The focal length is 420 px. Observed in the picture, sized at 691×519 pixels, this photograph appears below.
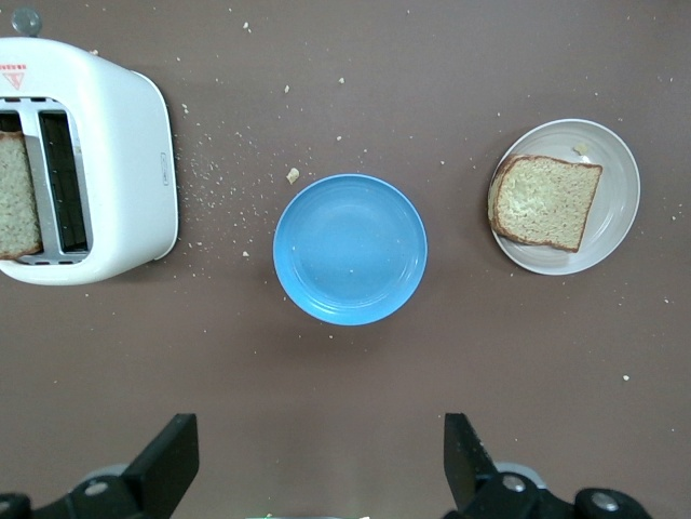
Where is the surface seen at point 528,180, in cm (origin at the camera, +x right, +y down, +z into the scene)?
(21.9, -10.3, 50.9)

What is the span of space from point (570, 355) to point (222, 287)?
0.502 meters

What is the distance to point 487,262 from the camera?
0.568m

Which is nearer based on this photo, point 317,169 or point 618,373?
point 317,169

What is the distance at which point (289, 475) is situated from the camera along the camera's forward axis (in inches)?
24.96

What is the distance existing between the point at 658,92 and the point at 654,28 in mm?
75

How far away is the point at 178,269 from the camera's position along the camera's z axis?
1.843 feet

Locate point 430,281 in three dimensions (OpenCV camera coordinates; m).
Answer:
(0.111, 0.024, 0.573)

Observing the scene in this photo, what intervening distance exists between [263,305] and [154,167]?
0.222 metres

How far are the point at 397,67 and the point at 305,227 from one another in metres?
0.229

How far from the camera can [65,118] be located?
0.398 m

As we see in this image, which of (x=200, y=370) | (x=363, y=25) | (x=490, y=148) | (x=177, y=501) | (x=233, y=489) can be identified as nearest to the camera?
(x=177, y=501)

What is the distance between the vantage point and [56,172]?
0.395 m

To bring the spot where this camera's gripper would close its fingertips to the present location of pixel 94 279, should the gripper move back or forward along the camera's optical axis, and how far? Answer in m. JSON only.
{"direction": "forward", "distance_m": 0.240}

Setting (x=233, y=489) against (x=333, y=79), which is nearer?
(x=333, y=79)

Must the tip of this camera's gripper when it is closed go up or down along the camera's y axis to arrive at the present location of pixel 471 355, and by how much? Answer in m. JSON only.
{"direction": "down", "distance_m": 0.068}

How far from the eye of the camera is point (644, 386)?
0.614 metres

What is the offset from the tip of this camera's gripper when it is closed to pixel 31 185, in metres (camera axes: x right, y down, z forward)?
(-0.284, -0.135, 0.220)

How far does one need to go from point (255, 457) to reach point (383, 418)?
20.3 centimetres

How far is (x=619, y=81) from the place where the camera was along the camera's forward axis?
522mm

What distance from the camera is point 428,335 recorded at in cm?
58.9

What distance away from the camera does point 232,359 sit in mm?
591

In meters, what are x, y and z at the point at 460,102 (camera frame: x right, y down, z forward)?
(0.140, -0.203, 0.524)

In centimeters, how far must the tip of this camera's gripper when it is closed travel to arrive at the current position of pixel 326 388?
45.6

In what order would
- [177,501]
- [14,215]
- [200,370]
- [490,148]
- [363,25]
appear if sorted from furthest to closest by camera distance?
1. [200,370]
2. [490,148]
3. [363,25]
4. [14,215]
5. [177,501]

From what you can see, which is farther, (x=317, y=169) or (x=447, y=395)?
(x=447, y=395)

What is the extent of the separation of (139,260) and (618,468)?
746 millimetres
